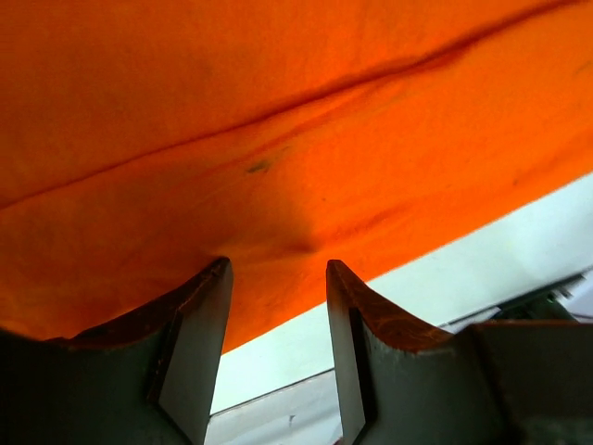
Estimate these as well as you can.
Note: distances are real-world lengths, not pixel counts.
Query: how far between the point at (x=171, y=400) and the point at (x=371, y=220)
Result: The direct distance between the point at (x=171, y=400) and the point at (x=371, y=220) works out to 11.3 cm.
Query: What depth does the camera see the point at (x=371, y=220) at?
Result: The distance from the camera to the point at (x=371, y=220) is 16.4 cm.
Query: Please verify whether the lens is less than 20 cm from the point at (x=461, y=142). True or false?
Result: true
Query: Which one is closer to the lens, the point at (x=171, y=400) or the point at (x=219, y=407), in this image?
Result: Of the point at (x=171, y=400) and the point at (x=219, y=407), the camera is closer to the point at (x=171, y=400).
